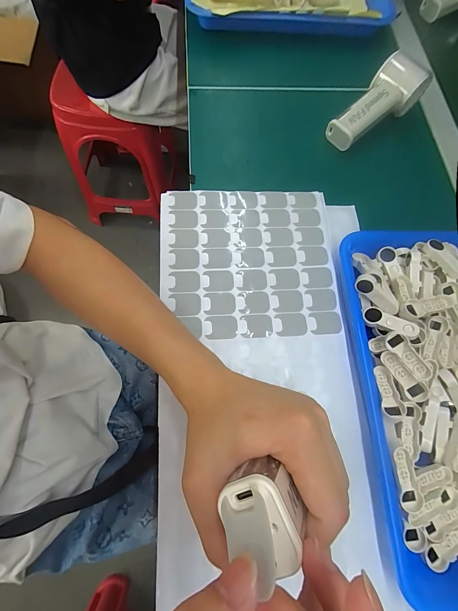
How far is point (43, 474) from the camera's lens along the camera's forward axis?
332mm

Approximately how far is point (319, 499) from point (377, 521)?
0.169m

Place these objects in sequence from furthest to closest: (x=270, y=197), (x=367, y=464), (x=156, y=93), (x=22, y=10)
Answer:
1. (x=22, y=10)
2. (x=156, y=93)
3. (x=270, y=197)
4. (x=367, y=464)

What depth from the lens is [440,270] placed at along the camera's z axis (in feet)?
1.006

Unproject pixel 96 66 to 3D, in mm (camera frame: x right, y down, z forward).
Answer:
(-372, -671, 811)

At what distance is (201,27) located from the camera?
456 millimetres

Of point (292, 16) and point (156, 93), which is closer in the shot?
point (292, 16)

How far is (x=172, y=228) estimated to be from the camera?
0.335m

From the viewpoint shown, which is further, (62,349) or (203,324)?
(62,349)

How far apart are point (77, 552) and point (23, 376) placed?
232 millimetres

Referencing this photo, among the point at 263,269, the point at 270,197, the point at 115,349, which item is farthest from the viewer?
the point at 115,349

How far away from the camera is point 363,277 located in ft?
0.949

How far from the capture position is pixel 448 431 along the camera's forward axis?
10.12 inches

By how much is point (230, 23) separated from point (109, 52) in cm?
48.9

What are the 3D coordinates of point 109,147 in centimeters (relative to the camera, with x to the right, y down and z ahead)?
(-52.5, -69.7, 127.0)

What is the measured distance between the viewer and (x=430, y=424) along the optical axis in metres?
0.261

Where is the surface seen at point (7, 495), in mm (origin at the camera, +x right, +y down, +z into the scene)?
(-245, 210, 319)

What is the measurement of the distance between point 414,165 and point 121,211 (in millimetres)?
919

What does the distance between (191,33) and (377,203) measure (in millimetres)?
448

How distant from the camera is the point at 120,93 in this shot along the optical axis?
693 millimetres

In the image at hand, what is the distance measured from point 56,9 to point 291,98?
607mm

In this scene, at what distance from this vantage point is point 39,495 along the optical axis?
0.334 metres

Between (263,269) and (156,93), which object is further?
(156,93)
